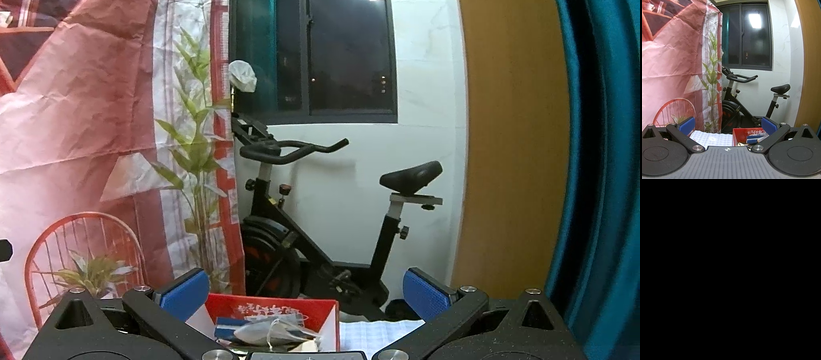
From where the camera stands, is the red cardboard box at (741, 133) or pixel (650, 38) closer? pixel (650, 38)
What distance is there between the red cardboard box at (741, 133) and pixel (789, 56)? In feet, please. A rough figure will do. 4 feet
Taking depth into account, what's the distance between pixel (743, 85) and pixel (772, 30)? In feet, please. A rough figure will do. 3 feet
Please compute the straight-line distance between pixel (725, 115) and pixel (736, 49). In feet, please. A rough figure will do. 4 feet
camera distance: pixel (772, 30) less than pixel (712, 88)? no
Answer this for the image: pixel (789, 56) closer to the camera than pixel (736, 49)? yes
What's the range from the camera to pixel (743, 85)? In feet, please. A rough figure will do. 5 feet
